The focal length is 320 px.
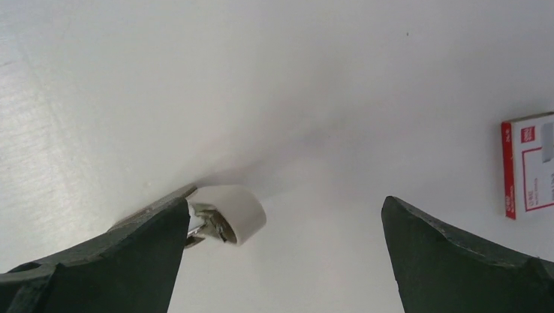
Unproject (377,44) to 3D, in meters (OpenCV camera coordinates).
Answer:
(0.060, -0.067, 0.192)

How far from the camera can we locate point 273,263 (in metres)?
0.20

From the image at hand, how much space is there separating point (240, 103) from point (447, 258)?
133mm

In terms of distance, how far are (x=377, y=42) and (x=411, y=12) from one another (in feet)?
0.09

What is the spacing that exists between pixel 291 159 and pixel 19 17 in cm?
15.6

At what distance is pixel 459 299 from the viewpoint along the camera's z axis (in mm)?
80

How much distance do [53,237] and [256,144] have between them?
0.12 meters

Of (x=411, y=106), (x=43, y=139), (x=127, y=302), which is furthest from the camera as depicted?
(x=411, y=106)

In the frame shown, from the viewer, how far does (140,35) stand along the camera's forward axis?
0.571ft

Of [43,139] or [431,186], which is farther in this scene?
[431,186]

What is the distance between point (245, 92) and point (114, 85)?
6.9 cm

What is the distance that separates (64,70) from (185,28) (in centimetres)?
6.6

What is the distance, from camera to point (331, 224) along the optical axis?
0.20 meters

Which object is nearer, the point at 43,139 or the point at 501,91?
the point at 43,139

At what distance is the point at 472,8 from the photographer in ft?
0.64

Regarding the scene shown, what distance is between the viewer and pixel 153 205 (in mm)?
186

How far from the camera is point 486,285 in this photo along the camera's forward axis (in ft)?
0.23

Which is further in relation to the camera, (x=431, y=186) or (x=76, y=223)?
(x=431, y=186)

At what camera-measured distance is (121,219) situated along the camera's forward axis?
0.19 metres

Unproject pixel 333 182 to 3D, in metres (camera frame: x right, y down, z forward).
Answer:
(0.035, 0.016, 0.200)

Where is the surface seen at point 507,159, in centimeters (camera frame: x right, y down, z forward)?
(15.5, 0.2, 20.9)

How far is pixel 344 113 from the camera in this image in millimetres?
195

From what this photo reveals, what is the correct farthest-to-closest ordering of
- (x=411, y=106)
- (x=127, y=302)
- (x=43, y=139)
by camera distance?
1. (x=411, y=106)
2. (x=43, y=139)
3. (x=127, y=302)
